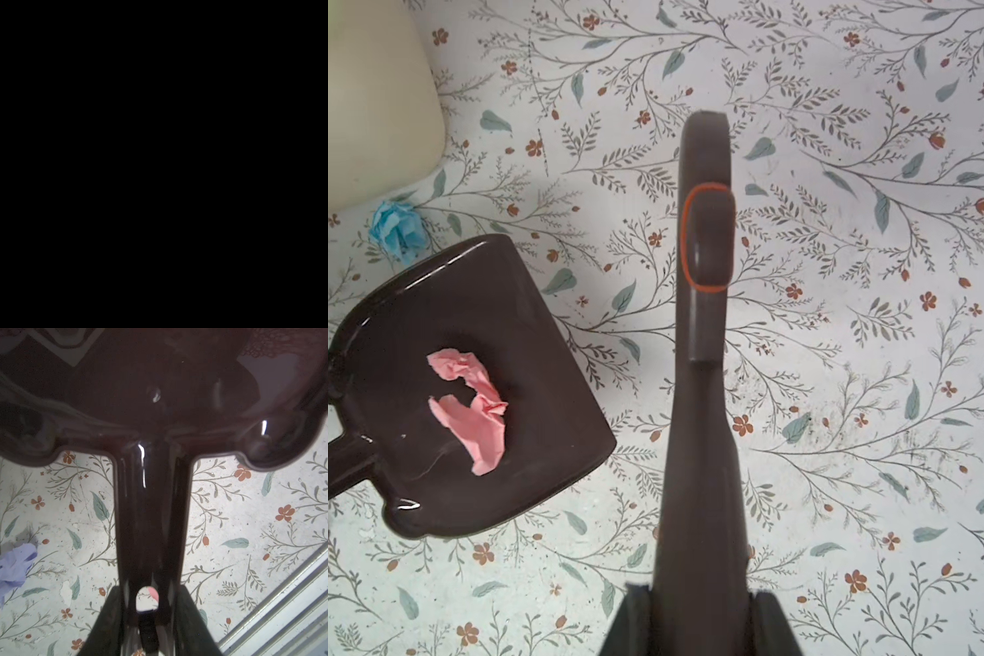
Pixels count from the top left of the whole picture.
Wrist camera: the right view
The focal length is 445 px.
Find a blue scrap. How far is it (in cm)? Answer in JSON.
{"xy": [398, 228], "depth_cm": 40.0}
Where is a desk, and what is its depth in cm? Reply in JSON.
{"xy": [896, 392], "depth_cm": 41.0}
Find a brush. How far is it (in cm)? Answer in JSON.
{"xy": [706, 240], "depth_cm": 13.5}
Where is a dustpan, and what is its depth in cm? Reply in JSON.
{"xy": [484, 287], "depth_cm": 29.7}
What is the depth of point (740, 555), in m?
0.094
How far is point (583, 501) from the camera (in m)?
0.395
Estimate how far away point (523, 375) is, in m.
0.293
